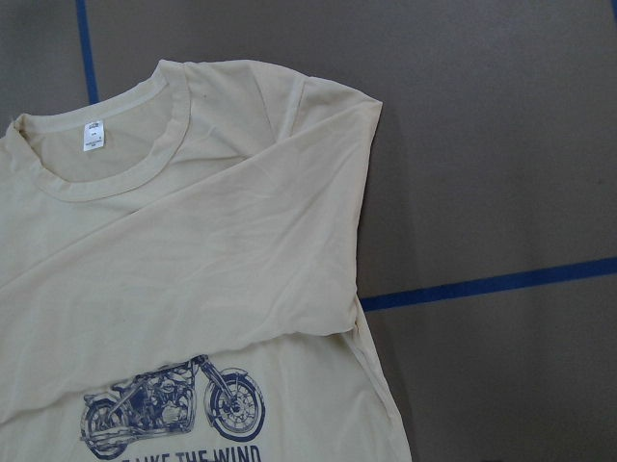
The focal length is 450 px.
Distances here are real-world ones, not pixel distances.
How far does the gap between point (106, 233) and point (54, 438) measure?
0.607ft

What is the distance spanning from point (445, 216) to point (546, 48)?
126mm

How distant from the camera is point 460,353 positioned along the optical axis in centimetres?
29.7

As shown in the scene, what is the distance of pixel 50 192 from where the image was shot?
0.40 metres

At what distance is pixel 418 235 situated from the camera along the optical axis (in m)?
0.31

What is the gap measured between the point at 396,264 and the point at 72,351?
0.940 feet

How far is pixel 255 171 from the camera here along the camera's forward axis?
0.34 m

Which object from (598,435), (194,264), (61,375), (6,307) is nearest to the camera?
(598,435)

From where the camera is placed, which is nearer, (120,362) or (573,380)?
(573,380)

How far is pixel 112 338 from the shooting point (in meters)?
0.37

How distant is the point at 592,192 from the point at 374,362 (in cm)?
17.7

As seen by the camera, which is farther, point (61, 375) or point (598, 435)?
point (61, 375)

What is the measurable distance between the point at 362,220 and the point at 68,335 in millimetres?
275

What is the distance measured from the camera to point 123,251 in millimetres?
375

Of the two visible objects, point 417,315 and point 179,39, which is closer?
point 417,315

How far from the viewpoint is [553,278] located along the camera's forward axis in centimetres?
28.2

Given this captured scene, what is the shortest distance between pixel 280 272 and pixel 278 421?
11.0 cm

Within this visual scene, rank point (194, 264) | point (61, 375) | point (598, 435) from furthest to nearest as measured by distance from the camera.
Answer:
point (61, 375), point (194, 264), point (598, 435)

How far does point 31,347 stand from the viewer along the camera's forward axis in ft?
1.30

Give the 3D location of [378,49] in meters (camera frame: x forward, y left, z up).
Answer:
(0.321, -0.049, 0.130)

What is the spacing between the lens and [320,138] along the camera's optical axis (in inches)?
12.78

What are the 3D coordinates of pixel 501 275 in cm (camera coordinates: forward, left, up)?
(29.1, -12.5, -3.0)

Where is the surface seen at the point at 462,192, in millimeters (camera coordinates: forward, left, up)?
(300, -103, 25)
